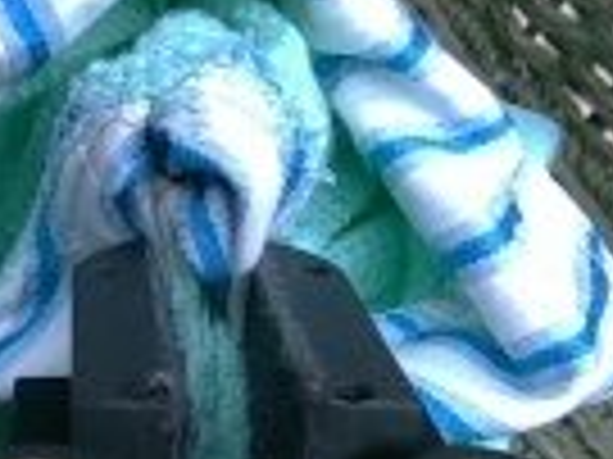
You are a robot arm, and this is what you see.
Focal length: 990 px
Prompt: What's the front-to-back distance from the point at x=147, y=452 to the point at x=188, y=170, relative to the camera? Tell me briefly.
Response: 0.023 metres behind.

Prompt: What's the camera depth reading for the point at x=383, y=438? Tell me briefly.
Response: It's 0.080 metres away.

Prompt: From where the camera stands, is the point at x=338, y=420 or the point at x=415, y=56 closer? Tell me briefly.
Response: It looks like the point at x=338, y=420 is nearer.

